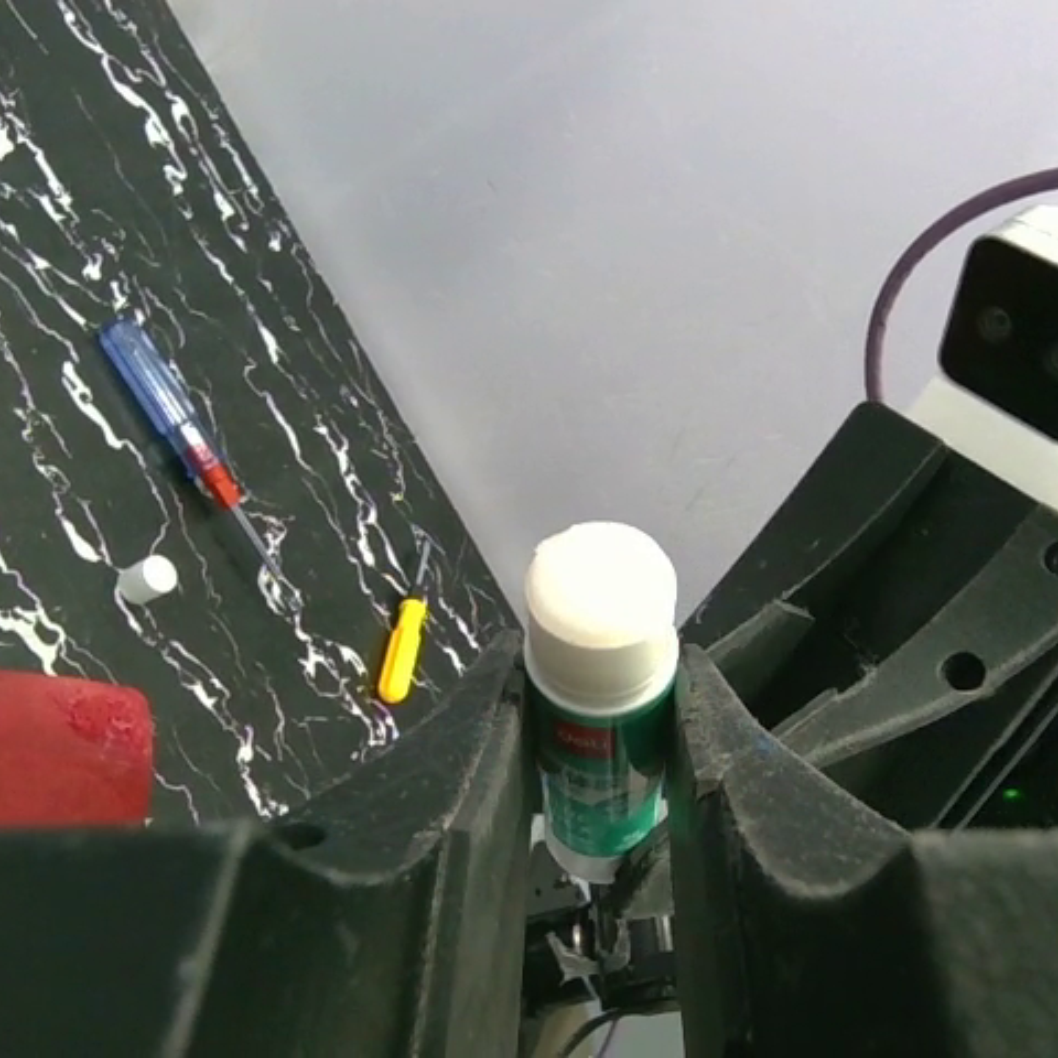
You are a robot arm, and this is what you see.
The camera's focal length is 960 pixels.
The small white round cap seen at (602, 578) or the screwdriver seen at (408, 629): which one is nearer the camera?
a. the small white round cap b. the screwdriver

a

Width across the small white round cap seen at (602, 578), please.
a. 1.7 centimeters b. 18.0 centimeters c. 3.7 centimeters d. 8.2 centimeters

a

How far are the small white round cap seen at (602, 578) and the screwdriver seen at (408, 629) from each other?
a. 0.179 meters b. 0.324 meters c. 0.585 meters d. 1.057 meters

c

